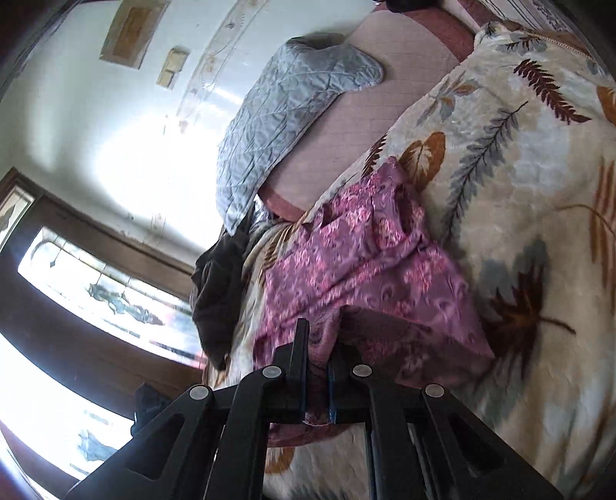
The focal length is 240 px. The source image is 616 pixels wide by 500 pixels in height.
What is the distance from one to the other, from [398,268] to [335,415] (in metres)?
0.237

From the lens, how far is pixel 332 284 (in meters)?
0.373

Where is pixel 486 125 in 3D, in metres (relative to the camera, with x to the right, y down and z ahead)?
(0.237, -0.186, 0.215)

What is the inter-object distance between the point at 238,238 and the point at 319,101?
0.550 meters

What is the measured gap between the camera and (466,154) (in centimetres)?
24.0

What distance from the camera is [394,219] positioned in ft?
0.981

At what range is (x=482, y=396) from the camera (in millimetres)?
134

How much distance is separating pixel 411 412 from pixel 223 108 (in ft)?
3.188

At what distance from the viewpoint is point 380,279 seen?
0.952 feet

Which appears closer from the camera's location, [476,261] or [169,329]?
[476,261]

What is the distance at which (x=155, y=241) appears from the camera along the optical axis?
1.238 meters

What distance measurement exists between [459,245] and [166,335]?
1.348 metres

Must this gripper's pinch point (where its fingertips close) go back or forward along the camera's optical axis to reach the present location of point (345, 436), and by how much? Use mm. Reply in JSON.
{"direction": "forward", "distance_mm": 88}

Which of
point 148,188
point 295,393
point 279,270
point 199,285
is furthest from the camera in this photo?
point 148,188

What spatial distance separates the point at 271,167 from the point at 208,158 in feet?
1.655

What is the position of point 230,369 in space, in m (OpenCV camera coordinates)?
(-0.238, 0.312, 0.617)

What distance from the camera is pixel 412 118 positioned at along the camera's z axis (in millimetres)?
379

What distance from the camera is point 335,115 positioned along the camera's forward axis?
478 mm

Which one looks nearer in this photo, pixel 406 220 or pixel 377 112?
pixel 406 220

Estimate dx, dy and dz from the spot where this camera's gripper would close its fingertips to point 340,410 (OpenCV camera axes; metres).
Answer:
(0.008, 0.010, -0.065)

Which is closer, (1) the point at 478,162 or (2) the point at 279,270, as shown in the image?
(1) the point at 478,162

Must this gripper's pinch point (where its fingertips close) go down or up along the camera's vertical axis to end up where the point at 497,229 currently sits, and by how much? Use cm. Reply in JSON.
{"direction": "up", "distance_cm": 7.0}

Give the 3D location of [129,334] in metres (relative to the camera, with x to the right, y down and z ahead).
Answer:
(-0.972, 0.381, 0.945)

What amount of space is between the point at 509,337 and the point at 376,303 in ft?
0.527

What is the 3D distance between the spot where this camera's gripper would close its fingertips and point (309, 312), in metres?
0.276

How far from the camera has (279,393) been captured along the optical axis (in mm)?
72

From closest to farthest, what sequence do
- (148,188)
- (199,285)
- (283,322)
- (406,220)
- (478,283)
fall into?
(478,283)
(406,220)
(283,322)
(199,285)
(148,188)
